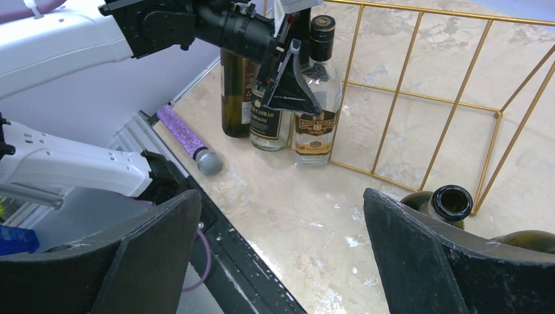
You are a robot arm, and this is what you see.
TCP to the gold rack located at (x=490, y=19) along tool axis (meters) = 0.294
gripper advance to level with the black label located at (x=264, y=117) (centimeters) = 33.1
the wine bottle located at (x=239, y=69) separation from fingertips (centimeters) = 42.7
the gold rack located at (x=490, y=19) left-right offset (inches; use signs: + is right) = 10.5
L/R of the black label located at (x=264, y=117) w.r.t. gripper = left
